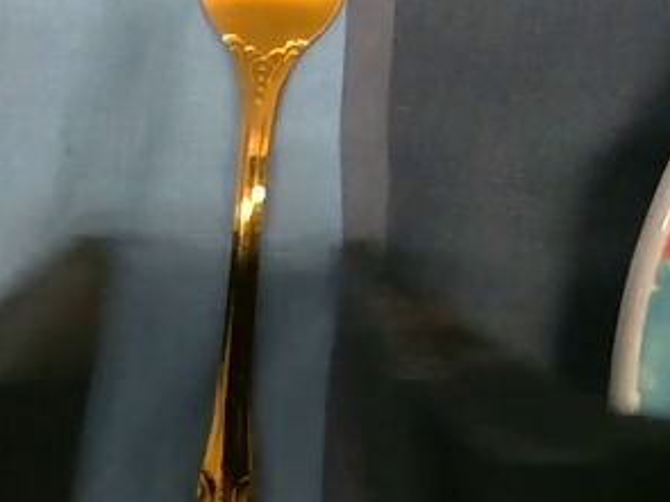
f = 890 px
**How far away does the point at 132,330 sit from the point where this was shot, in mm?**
Around 150 mm.

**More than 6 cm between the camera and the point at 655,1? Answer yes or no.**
Yes.

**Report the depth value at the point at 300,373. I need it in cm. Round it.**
Around 15 cm.

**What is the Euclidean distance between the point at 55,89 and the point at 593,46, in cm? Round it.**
Around 9 cm.

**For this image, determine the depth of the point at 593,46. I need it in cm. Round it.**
Around 14 cm.

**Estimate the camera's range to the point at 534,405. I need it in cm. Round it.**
Around 8 cm.

